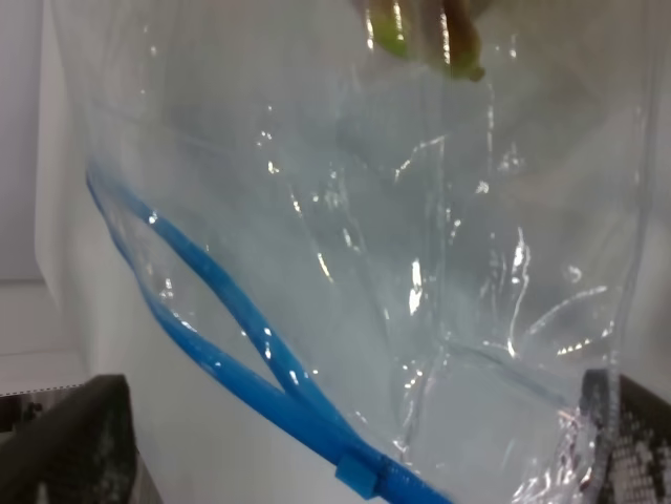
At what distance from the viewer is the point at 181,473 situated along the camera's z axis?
12.56 inches

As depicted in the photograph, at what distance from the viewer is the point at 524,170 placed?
0.16 metres

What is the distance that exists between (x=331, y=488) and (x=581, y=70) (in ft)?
0.50

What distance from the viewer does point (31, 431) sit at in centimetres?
9.6

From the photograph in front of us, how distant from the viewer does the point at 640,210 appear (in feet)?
0.44

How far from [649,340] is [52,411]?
0.11 m

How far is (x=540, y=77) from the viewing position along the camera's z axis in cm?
15.4

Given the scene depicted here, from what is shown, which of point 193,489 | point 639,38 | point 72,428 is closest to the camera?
point 72,428

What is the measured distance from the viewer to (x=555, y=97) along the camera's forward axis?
15.2 cm

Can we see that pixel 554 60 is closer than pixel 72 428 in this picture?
No

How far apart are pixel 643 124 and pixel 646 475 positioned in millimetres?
72

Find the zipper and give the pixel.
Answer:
[221,358]

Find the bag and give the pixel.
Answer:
(367, 210)

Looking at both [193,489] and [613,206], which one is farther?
[193,489]

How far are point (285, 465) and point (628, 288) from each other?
0.15m

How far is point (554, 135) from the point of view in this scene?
0.15 m

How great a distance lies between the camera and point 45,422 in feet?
0.33

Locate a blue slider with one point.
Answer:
(362, 482)

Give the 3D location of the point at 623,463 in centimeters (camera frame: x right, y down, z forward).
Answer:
(5.1, 3.7, 11.5)

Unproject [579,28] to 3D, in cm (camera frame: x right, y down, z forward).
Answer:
(5.5, -5.1, 14.7)
